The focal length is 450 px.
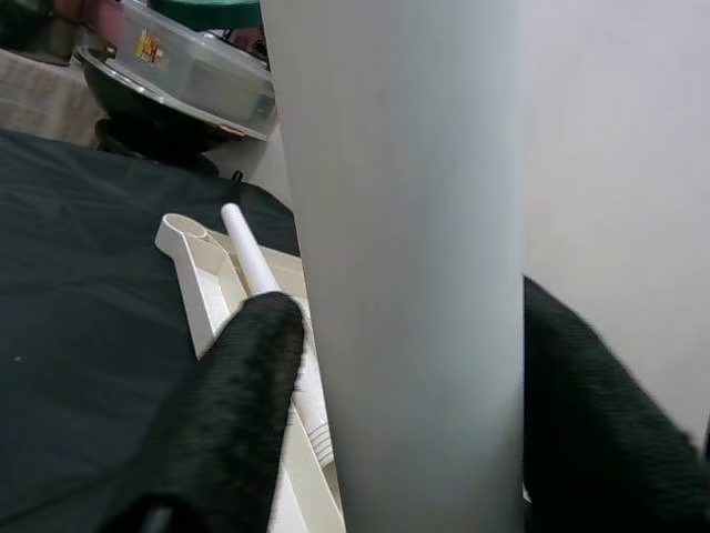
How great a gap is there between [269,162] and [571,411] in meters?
0.93

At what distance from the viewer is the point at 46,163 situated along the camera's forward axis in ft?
1.73

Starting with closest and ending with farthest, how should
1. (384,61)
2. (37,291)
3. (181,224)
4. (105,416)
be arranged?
(384,61)
(105,416)
(37,291)
(181,224)

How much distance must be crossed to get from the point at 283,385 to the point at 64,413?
0.27 meters

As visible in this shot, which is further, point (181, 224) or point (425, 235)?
point (181, 224)

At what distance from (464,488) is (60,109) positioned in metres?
1.10

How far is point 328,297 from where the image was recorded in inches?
2.77

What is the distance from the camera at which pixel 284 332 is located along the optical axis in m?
0.08

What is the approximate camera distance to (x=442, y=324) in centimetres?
6.4

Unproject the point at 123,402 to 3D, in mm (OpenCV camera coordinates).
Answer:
(-158, 92, 303)

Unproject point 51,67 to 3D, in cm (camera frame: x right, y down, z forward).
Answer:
(-59.6, -38.6, 87.4)

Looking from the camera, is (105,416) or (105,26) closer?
(105,416)

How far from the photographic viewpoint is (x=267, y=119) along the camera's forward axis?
0.94 meters

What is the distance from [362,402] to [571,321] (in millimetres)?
36

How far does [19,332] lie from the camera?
30.4 cm

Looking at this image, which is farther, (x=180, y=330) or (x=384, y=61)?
(x=180, y=330)

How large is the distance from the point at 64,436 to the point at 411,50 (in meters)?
0.30

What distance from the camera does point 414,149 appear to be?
2.37 inches

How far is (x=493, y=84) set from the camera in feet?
0.20

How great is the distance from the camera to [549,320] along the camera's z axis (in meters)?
0.07

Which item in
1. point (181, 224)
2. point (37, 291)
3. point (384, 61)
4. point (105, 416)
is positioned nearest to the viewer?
point (384, 61)

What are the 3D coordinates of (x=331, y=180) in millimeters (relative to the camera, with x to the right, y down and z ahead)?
(-4, -12, 65)
